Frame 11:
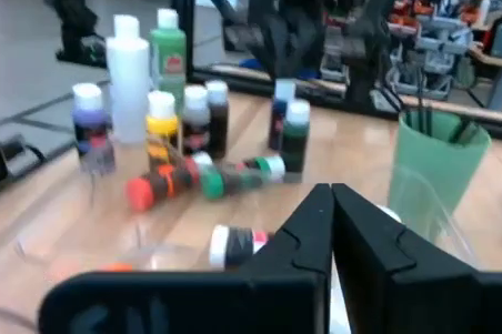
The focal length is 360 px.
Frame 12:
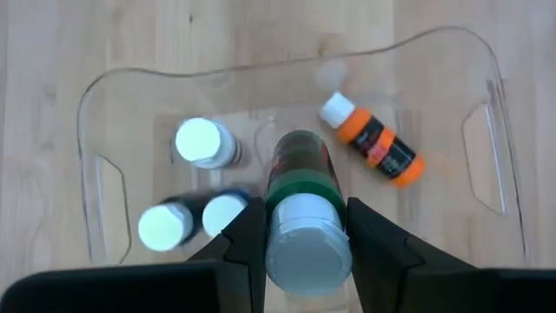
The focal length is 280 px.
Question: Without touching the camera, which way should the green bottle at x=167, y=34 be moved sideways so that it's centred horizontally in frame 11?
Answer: right

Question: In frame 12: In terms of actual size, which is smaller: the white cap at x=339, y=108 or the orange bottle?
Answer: the white cap

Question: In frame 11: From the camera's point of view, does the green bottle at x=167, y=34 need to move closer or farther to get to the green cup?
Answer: closer

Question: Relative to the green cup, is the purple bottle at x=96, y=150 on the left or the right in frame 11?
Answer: left

